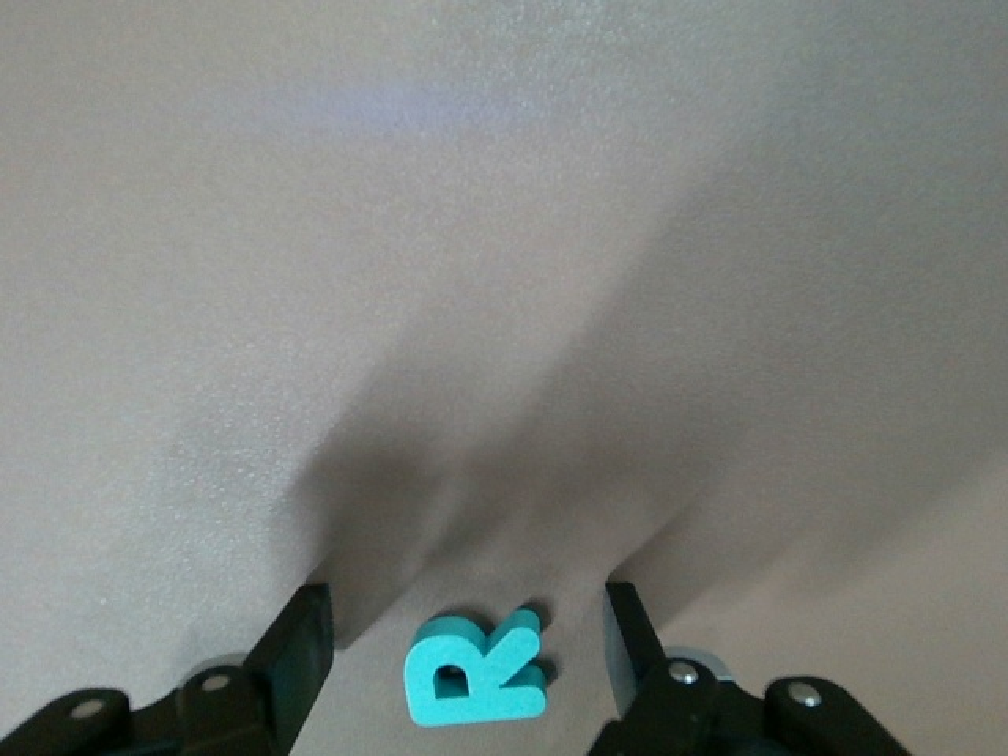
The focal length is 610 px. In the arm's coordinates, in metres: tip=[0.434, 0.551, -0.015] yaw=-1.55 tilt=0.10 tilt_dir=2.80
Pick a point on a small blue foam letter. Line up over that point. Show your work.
Small blue foam letter: pixel (466, 678)
Going straight down, the gripper lands at: (467, 602)
Gap right in the picture ~ 0.001 m
Gap up in the picture ~ -0.015 m
Picture right, in the arm's axes = (cos(yaw), sin(yaw)) = (cos(-1.55), sin(-1.55)) = (0.021, -1.000)
Picture up, in the arm's axes = (-sin(yaw), cos(yaw)) = (1.000, 0.021)
Move = gap right * picture right + gap up * picture up = 0.001 * (0.021, -1.000) + (-0.015) * (1.000, 0.021) = (-0.015, -0.001) m
New position = tip + move = (0.434, 0.551) + (-0.015, -0.001) = (0.419, 0.550) m
Distance to move = sqrt((-0.015)**2 + (-0.001)**2) = 0.015 m
Lined up already (within 0.02 m)? 0.015 < 0.02, so yes
